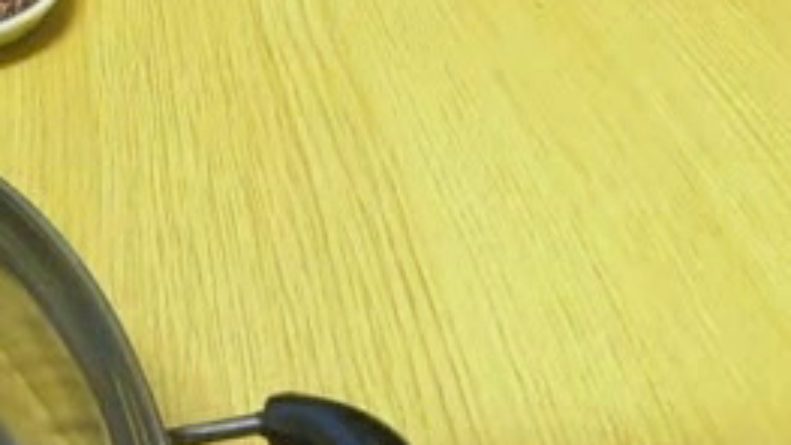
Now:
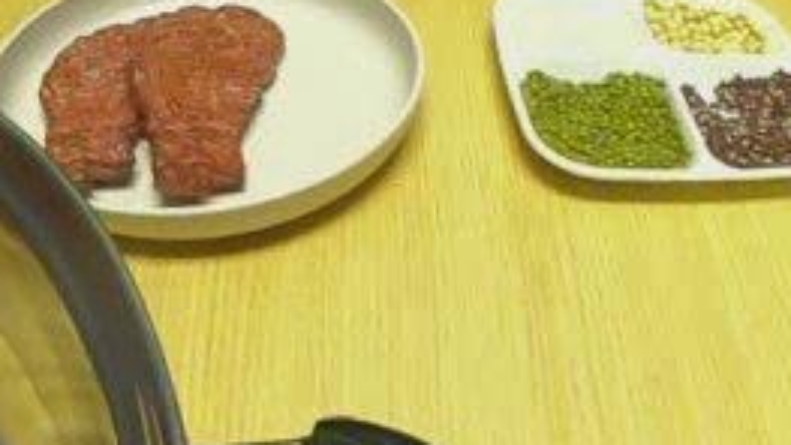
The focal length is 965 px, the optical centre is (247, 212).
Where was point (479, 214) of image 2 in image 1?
out of view
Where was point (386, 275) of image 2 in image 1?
out of view
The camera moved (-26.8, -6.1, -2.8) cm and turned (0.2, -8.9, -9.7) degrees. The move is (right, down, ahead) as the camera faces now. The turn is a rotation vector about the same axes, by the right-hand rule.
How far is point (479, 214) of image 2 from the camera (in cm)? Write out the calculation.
Match in image 1: out of view, so can't triangulate
Depth ~ 39.2 cm
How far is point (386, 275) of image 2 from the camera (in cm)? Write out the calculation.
Match in image 1: out of view, so can't triangulate
Depth ~ 37.3 cm
